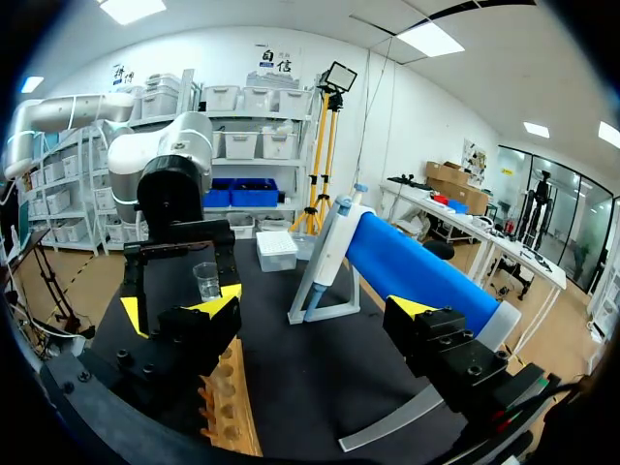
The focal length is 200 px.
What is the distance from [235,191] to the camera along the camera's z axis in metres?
1.63

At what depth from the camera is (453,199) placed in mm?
2478

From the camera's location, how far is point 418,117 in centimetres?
251.3

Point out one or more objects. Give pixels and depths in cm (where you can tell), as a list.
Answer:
- pipette [335, 244]: 26.1 cm
- beaker [205, 279]
- white tip box [278, 250]: 55.3 cm

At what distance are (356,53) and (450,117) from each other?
2081 mm

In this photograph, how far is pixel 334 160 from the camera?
2.40 meters

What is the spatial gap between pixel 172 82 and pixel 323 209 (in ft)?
6.69

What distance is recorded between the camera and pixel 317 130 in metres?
1.66

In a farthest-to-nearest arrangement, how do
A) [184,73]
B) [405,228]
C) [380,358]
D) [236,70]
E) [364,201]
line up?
1. [364,201]
2. [405,228]
3. [236,70]
4. [184,73]
5. [380,358]

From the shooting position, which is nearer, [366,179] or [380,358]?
[380,358]

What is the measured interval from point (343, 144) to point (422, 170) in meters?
1.51

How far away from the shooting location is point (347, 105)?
2.17m

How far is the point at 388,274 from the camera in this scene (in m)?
0.20

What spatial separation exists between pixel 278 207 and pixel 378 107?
1.90 metres

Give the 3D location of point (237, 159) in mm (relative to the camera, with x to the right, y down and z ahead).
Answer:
(-638, -562, 1563)

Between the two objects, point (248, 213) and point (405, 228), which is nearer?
point (248, 213)

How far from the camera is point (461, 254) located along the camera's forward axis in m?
2.45

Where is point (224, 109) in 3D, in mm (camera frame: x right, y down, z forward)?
(-758, -984, 1402)
